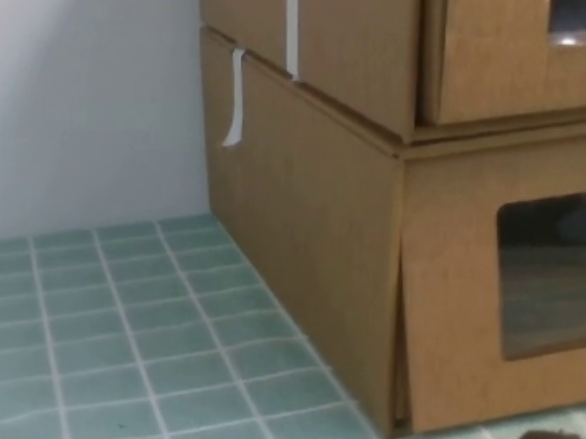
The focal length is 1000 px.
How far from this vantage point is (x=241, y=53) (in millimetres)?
605

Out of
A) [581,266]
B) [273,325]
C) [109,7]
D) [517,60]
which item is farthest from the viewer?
[109,7]

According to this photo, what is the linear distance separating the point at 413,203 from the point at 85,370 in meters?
0.21

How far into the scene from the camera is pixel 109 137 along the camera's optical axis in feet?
2.31

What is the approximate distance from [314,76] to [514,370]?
16.8cm

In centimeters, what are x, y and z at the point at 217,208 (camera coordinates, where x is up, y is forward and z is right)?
(0.8, 72.2, -5.5)

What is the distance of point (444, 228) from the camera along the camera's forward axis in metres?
0.43

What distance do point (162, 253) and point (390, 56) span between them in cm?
30.2

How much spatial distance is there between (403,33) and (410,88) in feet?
0.07

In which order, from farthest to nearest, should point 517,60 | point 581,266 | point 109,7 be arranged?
1. point 109,7
2. point 581,266
3. point 517,60

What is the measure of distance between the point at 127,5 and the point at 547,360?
1.227 ft

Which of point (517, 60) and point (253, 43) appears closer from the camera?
point (517, 60)

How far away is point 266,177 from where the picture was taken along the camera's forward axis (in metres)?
0.59

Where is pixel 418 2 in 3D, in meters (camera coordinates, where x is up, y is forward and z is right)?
(0.082, 0.394, 0.047)

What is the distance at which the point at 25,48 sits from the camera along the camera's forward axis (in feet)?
2.19

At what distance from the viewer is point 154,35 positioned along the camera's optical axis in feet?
2.26

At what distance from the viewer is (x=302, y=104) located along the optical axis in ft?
1.69

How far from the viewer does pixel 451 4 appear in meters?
0.39

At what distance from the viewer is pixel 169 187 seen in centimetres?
73.0

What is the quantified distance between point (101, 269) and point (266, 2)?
0.688ft

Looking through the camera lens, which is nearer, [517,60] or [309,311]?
[517,60]

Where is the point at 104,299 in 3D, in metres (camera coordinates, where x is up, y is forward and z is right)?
(-0.049, 0.609, -0.116)

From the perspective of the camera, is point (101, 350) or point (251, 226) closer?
point (101, 350)
